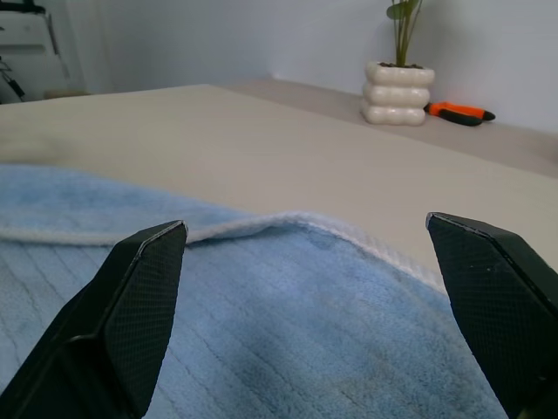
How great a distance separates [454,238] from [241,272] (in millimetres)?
123

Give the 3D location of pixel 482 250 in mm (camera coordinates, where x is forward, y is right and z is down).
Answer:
(76, 45, 9)

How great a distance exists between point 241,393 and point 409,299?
97 millimetres

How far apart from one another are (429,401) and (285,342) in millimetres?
58

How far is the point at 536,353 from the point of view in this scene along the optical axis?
0.061 meters

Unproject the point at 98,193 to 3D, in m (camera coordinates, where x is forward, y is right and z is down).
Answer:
(0.257, -0.133, -0.011)

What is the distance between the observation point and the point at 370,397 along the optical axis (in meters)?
0.126

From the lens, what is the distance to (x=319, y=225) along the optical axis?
0.756ft

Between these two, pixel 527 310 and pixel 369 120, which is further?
pixel 369 120

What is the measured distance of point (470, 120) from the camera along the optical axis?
21.41 inches

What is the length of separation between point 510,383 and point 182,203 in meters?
0.223

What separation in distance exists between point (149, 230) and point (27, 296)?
130 millimetres

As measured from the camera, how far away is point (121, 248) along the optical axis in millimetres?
74

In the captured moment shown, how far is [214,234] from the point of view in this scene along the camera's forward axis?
213 millimetres

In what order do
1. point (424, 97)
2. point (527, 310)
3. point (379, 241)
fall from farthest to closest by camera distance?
point (424, 97) > point (379, 241) > point (527, 310)

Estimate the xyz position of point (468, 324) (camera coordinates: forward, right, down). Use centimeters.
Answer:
(8.1, 4.5, 2.7)

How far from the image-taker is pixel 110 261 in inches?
2.76

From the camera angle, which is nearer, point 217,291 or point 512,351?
point 512,351

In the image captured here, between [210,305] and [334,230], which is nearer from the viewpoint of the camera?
[210,305]

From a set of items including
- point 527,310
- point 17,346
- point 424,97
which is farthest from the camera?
point 424,97

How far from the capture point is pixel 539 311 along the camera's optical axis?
60mm

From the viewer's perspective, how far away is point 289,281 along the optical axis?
186 millimetres

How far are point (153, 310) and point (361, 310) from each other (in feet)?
0.388
